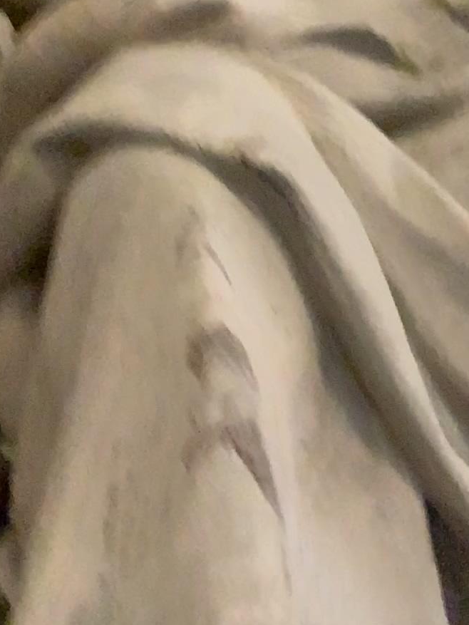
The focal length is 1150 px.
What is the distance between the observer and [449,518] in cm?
124

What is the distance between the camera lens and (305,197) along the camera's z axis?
1.12 metres

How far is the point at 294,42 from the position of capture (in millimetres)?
1608

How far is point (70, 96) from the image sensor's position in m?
1.30

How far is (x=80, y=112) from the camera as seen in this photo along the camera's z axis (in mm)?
1206

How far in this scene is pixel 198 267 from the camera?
1.05 metres

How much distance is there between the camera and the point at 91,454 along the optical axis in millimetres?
1057

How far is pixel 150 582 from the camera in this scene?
976 millimetres

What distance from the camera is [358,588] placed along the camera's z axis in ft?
3.96
